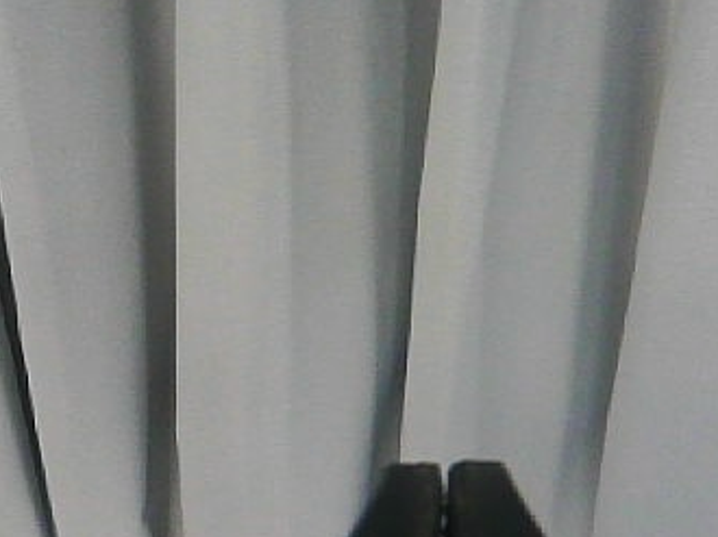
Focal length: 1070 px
Give the pixel coordinates of the grey curtain. If something is missing from the image, reply none.
Answer:
(188,177)
What is the direct line distance between pixel (710,531) and pixel (614,168) (mm)?
Answer:
roughly 217 millimeters
From where this photo was taken, how far away is pixel (429,218) (mm)?
Answer:
roughly 534 millimeters
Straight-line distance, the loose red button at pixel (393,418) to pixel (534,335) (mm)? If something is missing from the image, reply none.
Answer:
none
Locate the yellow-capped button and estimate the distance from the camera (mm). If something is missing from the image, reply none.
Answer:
none
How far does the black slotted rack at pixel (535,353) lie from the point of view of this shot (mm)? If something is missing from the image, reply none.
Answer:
none
